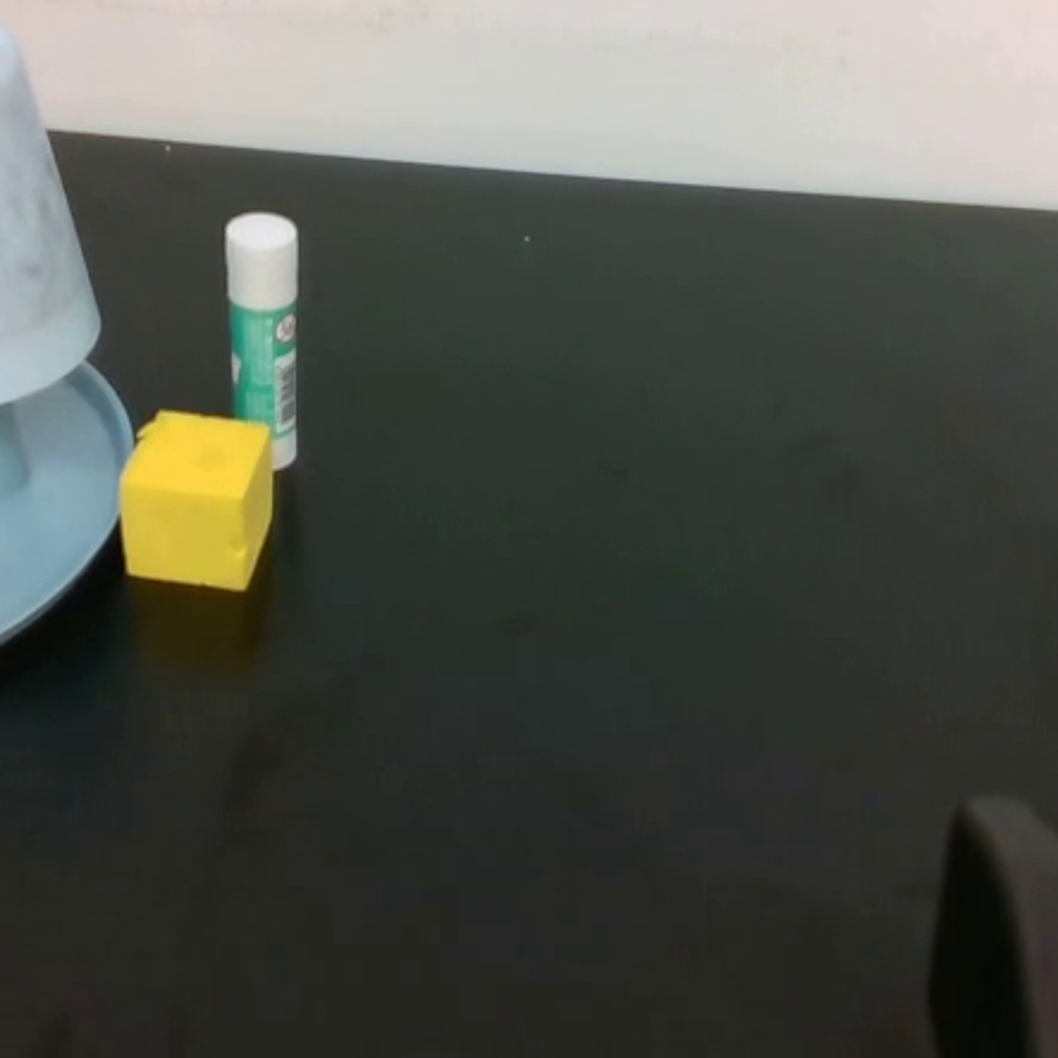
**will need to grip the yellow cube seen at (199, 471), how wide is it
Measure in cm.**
I'd estimate 4 centimetres.

